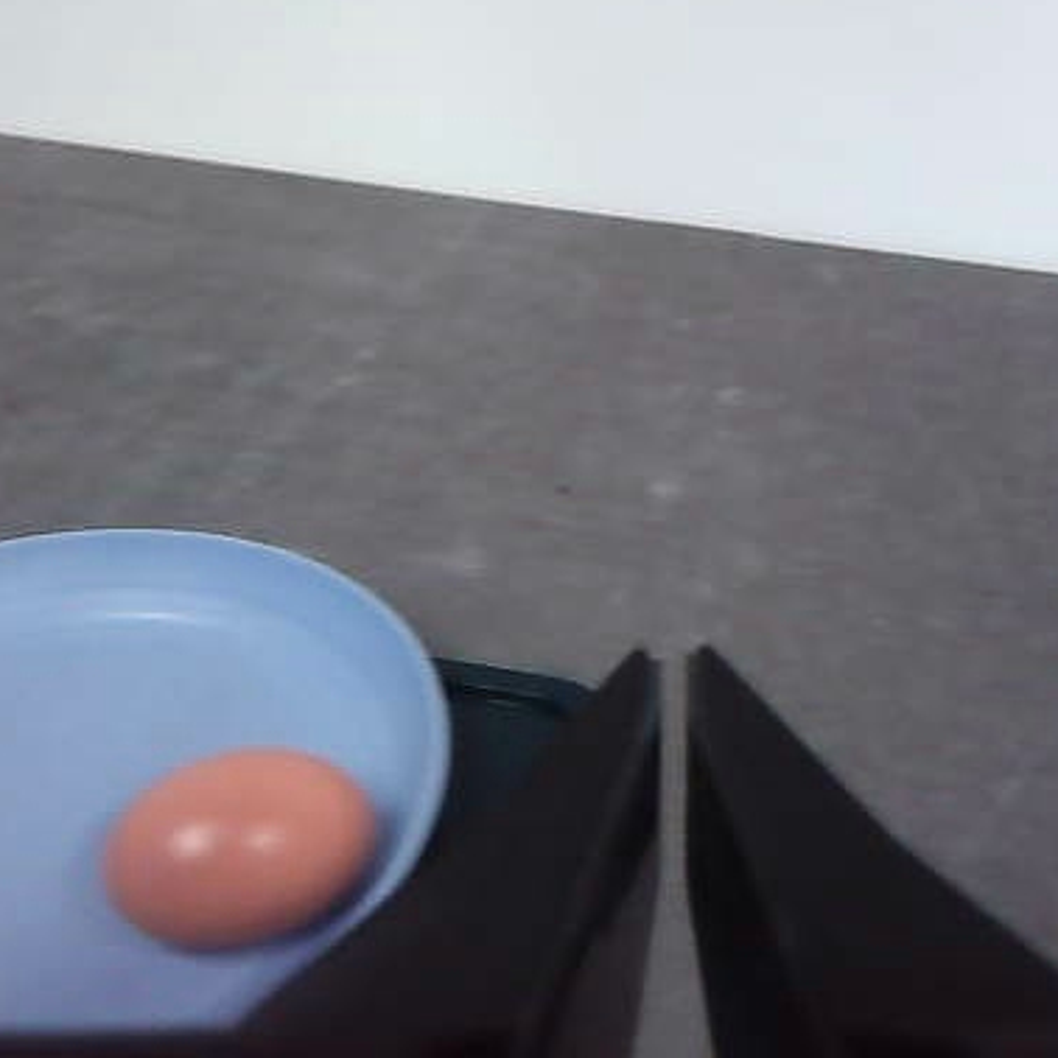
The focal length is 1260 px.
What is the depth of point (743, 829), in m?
0.086
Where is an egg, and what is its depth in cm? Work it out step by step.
Pixel: (242, 846)
Endpoints: (210, 760), (268, 935)
Size in the image = √((268 − 210)² + (935 − 760)²) = 184 px
True size ≈ 4.2 cm
Depth = focal length × true size / size in the image = 1260 × 4.2 / 184 = 28.8 cm
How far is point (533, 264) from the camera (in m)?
0.678
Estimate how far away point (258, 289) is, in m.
0.623
